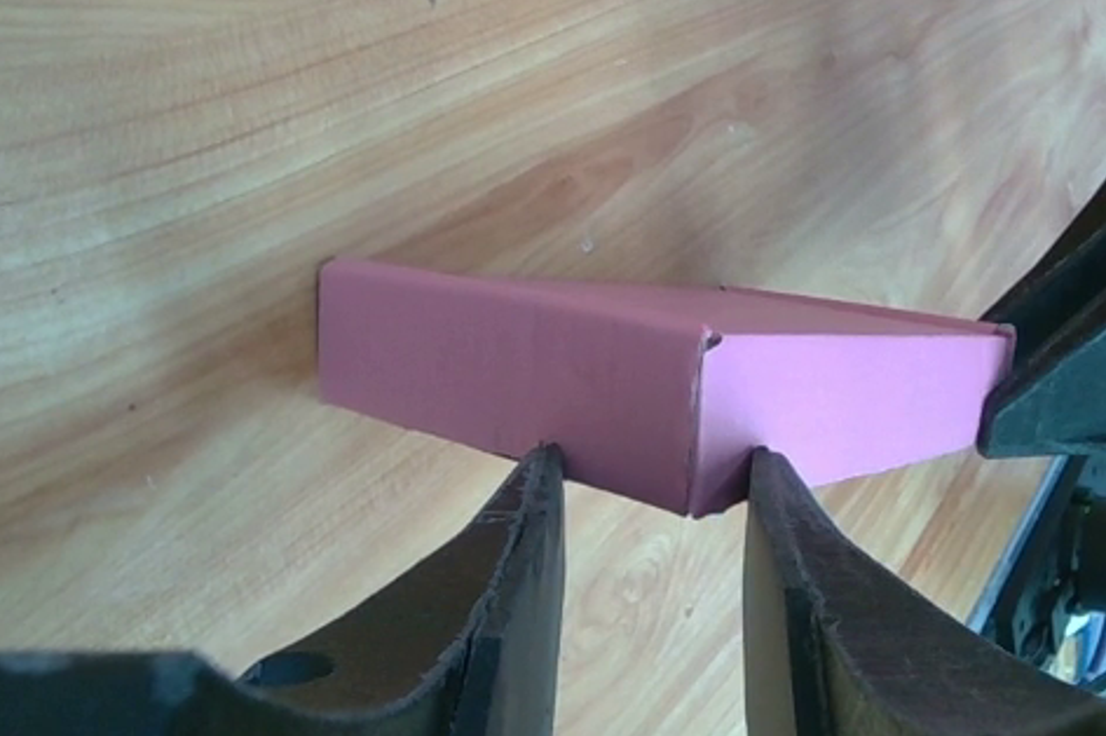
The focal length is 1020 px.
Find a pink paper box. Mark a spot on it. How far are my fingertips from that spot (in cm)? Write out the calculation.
Where the fingertips would meet: at (650, 470), depth ≈ 14.9 cm
Pink paper box: at (666, 378), depth ≈ 13.4 cm
Ahead = object depth − fingertip depth = 13.4 − 14.9 = -1.5 cm
Right of the fingertips ≈ 0.2 cm
Down from the fingertips ≈ -1.4 cm
Distance = √(ahead² + right² + down²) = √((-1.5)² + 0.2² + (-1.4)²) = 2.1 cm
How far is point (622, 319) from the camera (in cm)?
13.8
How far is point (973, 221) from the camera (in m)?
0.435
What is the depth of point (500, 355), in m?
0.151
